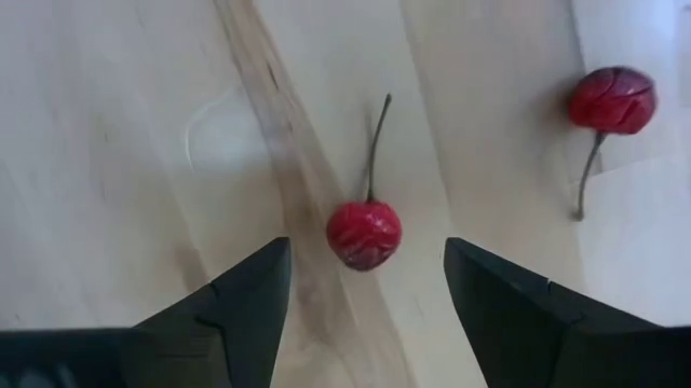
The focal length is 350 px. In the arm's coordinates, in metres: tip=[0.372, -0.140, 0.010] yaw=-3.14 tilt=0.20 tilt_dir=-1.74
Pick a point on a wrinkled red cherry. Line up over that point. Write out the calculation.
Wrinkled red cherry: pixel (366, 234)
Where the gripper would land: (378, 251)
Error right in the picture ≈ -0.004 m
Error up in the picture ≈ 0.006 m
Picture right, in the arm's axes = (cos(yaw), sin(yaw)) = (cos(-3.14), sin(-3.14)) = (-1.000, -0.002)
Picture up, in the arm's axes = (-sin(yaw), cos(yaw)) = (0.002, -1.000)
Move = error right × picture right + error up × picture up = -0.004 × (-1.000, -0.002) + 0.006 × (0.002, -1.000) = (0.004, -0.006) m
New position = tip + move = (0.372, -0.140) + (0.004, -0.006) = (0.376, -0.146) m
Length of the move = √(0.004² + (-0.006)²) = 0.007 m
Lined up before moving (within 0.02 m)? 0.007 < 0.02, so yes
